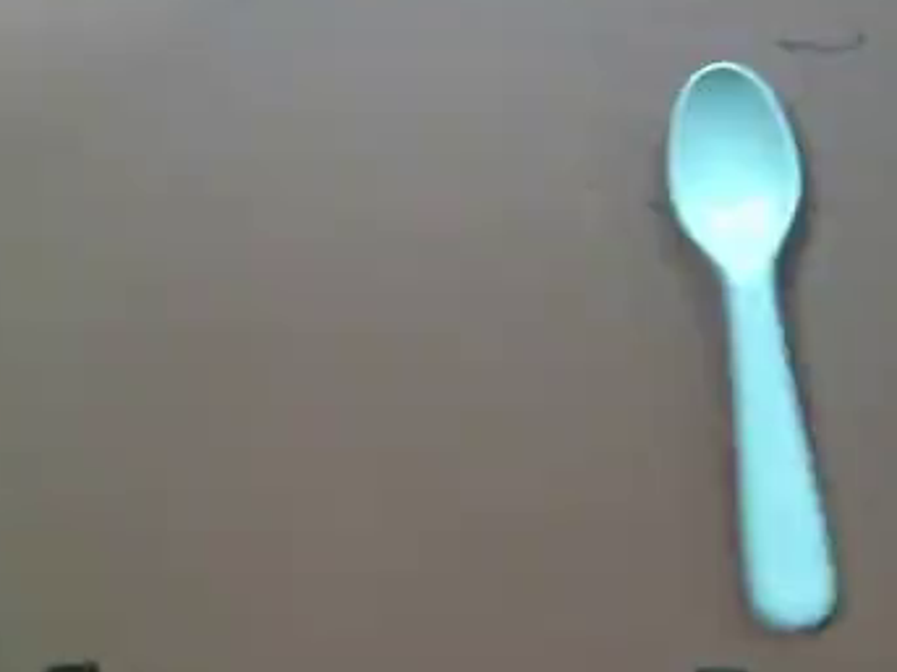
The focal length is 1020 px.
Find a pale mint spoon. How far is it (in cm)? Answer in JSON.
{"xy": [736, 166], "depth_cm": 26.4}
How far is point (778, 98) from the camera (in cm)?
26.2
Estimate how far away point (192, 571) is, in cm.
34.1
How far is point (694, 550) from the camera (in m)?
0.287
